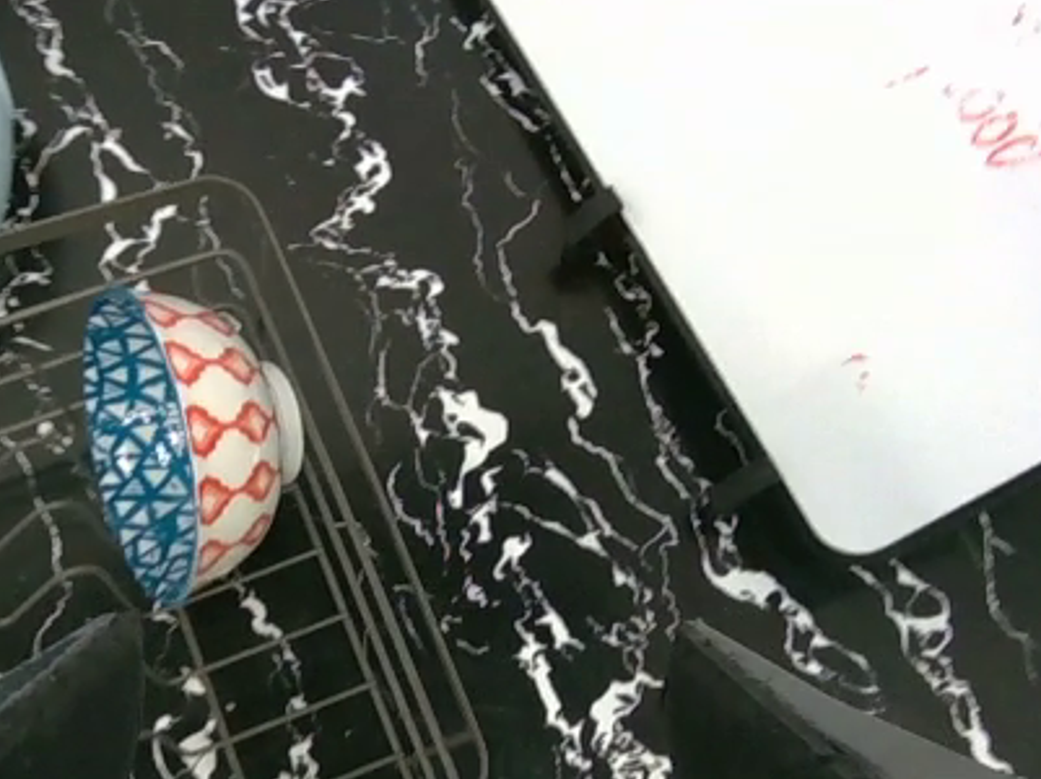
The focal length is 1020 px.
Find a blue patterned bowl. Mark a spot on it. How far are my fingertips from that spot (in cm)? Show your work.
Where the fingertips would meet: pixel (392, 647), depth ≈ 14.9 cm
Blue patterned bowl: pixel (195, 424), depth ≈ 32.6 cm
Forward = object depth - fingertip depth = 32.6 - 14.9 = 17.7 cm
Right of the fingertips ≈ -6.5 cm
Down from the fingertips ≈ -4.8 cm
Straight-line distance = sqrt(forward^2 + right^2 + down^2) = sqrt(17.7^2 + (-6.5)^2 + (-4.8)^2) = 19.5 cm
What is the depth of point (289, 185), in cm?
51.0
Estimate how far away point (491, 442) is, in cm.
46.5
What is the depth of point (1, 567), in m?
0.443
